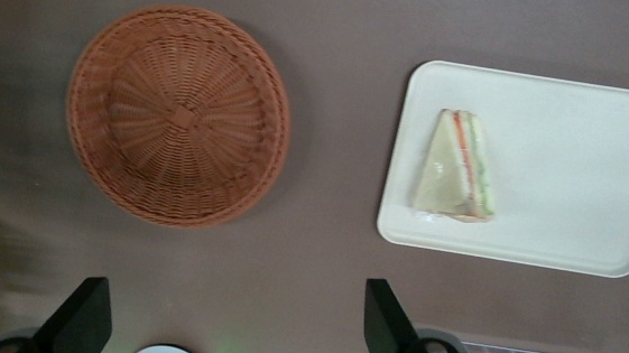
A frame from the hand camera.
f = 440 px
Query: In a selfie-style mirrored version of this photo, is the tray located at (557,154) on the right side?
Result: no
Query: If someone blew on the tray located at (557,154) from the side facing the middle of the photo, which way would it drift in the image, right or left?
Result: right
